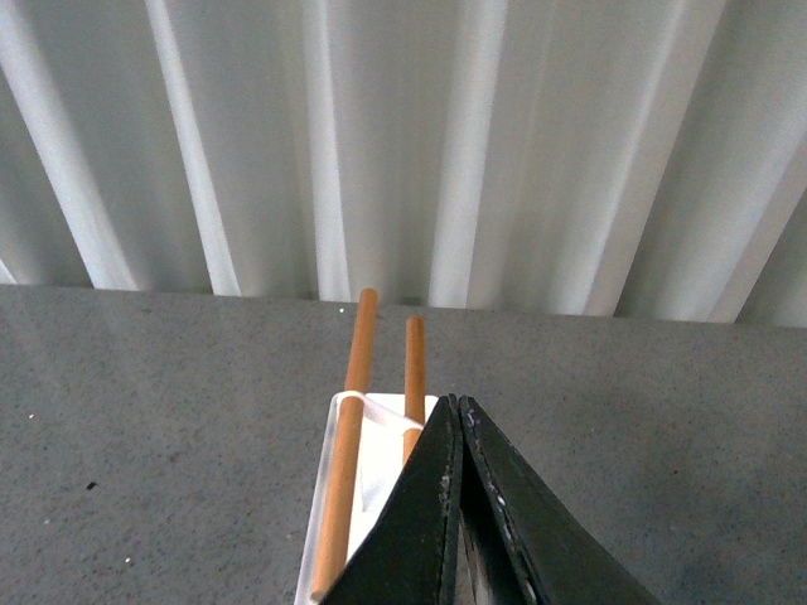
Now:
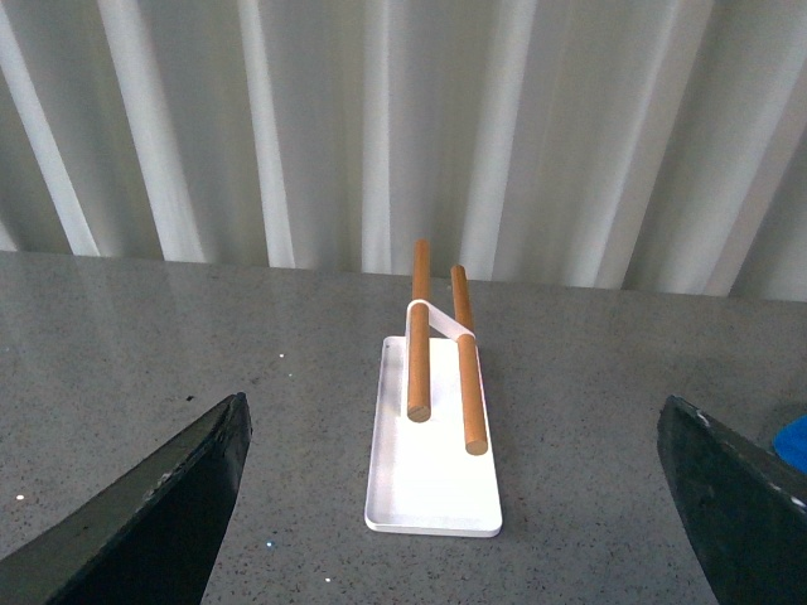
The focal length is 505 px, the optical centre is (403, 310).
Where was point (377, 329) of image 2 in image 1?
[327, 380]
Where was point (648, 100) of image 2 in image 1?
[649, 105]
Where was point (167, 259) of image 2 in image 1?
[95, 286]
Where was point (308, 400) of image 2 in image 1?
[234, 485]
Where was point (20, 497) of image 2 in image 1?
out of view
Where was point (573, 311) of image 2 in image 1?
[558, 348]
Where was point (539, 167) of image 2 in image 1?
[518, 182]
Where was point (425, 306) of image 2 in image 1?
[359, 401]
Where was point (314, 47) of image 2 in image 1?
[242, 41]
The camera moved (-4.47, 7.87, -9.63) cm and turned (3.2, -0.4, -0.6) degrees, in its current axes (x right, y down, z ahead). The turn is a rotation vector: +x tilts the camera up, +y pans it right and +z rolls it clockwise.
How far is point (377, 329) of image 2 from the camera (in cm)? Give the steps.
In image 1: (327, 380)
Lens distortion: small
Corrected for the turn = (327, 380) rotated by (-3.2, 0.4, 0.6) degrees = (329, 408)
Shift in y = 408 - 329 = 79 px
Pixels from centre = 408 - 310 = 98 px
Depth = (focal length * move down - pixels from centre * move ahead) / shift = (505 * 7.87 - 98 * (-9.63)) / 79 = (3974.35 - (-943.74)) / 79 = 4918.09 / 79 = 62.3 cm
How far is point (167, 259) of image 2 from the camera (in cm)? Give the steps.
In image 1: (95, 286)
Lens distortion: small
Corrected for the turn = (95, 286) rotated by (-3.2, 0.4, 0.6) degrees = (100, 311)
Shift in x = 100 - 167 = -67 px
Pixels from centre = 100 - 403 = -303 px
Depth = (focal length * move right - pixels from centre * move ahead) / shift = (505 * (-4.47) - (-303) * (-9.63)) / (-67) = (-2257.35 - 2917.89) / (-67) = -5175.24 / (-67) = 77.2 cm
